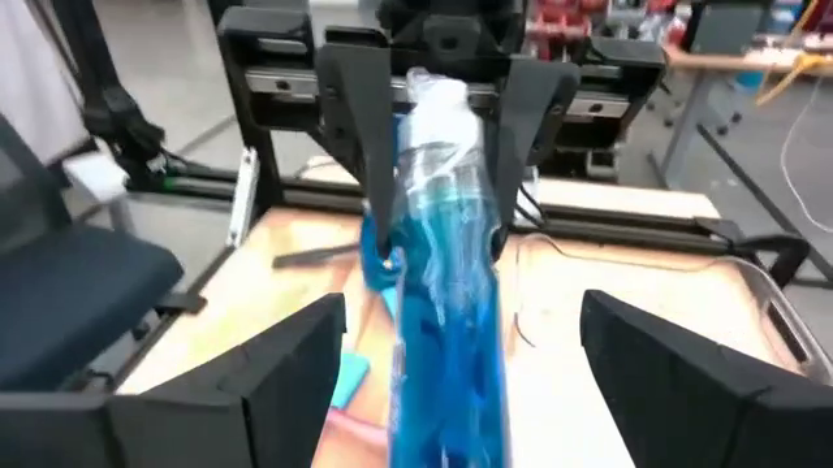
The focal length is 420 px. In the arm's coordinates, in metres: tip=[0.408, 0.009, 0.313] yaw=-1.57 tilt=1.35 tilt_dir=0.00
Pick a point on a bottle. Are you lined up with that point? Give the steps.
Bottle: pixel (449, 427)
Where the gripper would land if lowered straight down: (458, 317)
Gap right in the image ~ -0.002 m
Gap up in the image ~ -0.018 m
Image right, in the arm's axes = (cos(yaw), sin(yaw)) = (cos(-1.57), sin(-1.57)) = (0.001, -1.000)
Image up, in the arm's axes = (-sin(yaw), cos(yaw)) = (1.000, 0.001)
Move = gap right * image right + gap up * image up = -0.002 * (0.001, -1.000) + (-0.018) * (1.000, 0.001) = (-0.018, 0.002) m
Target = tip + move = (0.408, 0.009) + (-0.018, 0.002) = (0.390, 0.011) m
Length of the move = sqrt((-0.018)**2 + 0.002**2) = 0.018 m
Lined up (within 0.02 m)? 0.018 < 0.02, so yes
